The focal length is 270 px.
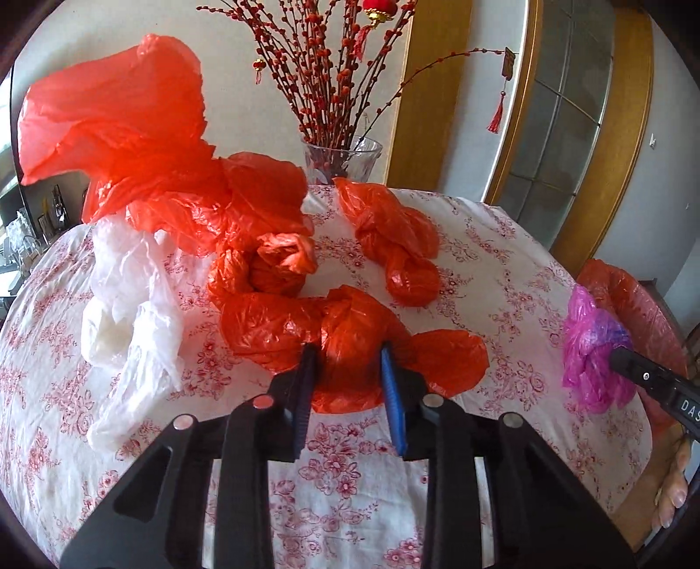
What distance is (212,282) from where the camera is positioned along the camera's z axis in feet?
0.486

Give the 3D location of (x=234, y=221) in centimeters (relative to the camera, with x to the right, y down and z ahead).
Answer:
(-5.3, -3.0, 11.6)

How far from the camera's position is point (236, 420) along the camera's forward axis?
0.067 metres

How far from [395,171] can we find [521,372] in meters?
0.666

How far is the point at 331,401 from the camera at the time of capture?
4.47 inches

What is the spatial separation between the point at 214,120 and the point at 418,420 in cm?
75.0

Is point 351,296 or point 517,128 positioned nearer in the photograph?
point 351,296

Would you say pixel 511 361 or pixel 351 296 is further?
pixel 511 361

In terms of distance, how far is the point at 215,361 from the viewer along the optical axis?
5.67 inches

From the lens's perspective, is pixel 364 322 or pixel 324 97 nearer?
pixel 364 322

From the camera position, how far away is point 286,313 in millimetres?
127

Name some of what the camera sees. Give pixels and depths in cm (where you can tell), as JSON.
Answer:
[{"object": "flowered tablecloth", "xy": [350, 482], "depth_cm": 10.4}, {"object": "bin", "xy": [630, 302]}, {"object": "crumpled red plastic bag", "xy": [350, 333], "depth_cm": 11.5}, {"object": "glass vase", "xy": [341, 162]}, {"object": "white bag", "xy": [131, 307], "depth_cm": 9.8}]

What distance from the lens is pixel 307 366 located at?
102 millimetres

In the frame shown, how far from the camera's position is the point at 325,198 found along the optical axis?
27.5 centimetres

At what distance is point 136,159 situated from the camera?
6.6 cm

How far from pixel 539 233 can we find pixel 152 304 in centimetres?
182.0

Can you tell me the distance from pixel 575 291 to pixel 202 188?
258 mm

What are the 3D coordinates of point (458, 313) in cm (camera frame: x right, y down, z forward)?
(8.6, 2.2, 19.7)
